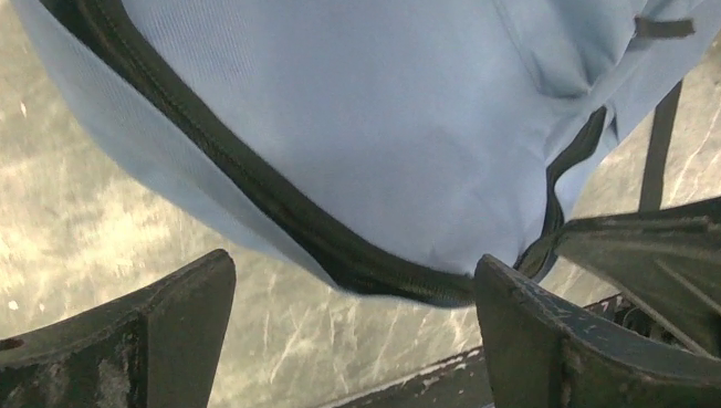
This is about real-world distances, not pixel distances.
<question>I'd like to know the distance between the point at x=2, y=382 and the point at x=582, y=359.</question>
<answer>3.0 inches</answer>
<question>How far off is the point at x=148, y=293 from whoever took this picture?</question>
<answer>4.1 inches</answer>
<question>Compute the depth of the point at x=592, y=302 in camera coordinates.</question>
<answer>16.0 inches</answer>
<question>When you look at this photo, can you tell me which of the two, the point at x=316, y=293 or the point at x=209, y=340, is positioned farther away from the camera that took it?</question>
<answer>The point at x=316, y=293</answer>
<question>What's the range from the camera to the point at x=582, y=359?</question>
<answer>2.8 inches</answer>
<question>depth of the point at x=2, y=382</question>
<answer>2.2 inches</answer>
